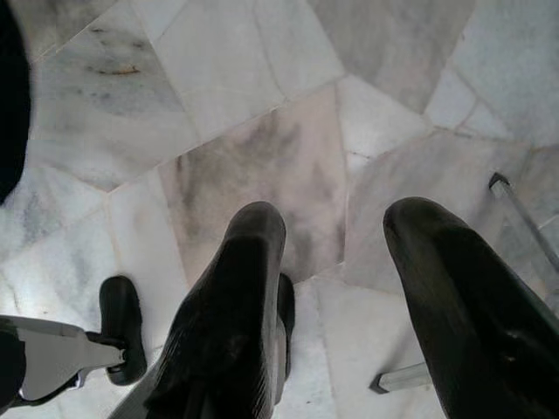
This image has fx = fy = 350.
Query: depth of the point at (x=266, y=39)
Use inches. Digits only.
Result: 24.7
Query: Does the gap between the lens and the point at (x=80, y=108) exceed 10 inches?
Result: Yep
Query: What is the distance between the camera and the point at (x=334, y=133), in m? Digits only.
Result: 0.618
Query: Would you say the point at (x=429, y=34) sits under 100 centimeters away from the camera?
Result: Yep
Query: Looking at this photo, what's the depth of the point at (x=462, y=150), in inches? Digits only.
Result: 24.1
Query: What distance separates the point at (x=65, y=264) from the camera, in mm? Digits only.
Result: 627
